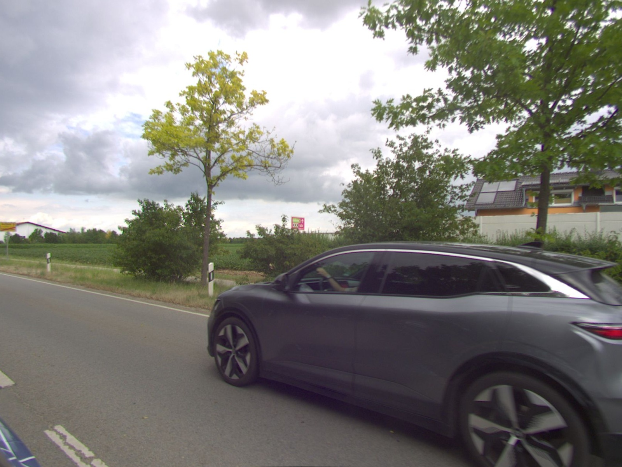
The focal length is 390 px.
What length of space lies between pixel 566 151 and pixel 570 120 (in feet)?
2.14

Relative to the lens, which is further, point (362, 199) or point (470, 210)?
point (362, 199)

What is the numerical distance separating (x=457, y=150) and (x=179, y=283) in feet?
33.1

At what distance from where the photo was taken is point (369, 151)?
9.12m

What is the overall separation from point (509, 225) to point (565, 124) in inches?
253

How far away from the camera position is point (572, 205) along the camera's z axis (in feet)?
76.1

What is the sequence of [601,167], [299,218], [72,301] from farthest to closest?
[299,218]
[72,301]
[601,167]

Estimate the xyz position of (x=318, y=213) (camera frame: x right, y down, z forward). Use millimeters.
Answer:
(163, -442, 8896)

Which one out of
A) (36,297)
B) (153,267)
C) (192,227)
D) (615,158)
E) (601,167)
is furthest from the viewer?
(153,267)

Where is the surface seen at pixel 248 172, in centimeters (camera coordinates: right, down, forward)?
(-194, -184, 1209)

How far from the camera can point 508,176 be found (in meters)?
7.05

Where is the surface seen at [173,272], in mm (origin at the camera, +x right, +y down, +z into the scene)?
(-4728, 1308, 13277)

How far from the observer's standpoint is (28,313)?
843 centimetres

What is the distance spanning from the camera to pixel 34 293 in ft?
39.6

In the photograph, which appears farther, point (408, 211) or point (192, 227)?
point (192, 227)

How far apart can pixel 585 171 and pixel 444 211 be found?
2.63 m

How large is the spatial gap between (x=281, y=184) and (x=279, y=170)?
1126 mm

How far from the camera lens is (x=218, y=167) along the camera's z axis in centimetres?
1330

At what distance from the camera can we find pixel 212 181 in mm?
12010

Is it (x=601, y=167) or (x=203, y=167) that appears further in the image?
(x=203, y=167)

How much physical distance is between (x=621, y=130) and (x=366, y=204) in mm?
4426

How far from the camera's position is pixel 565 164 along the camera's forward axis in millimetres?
5840

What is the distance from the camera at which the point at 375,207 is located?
7.39 meters
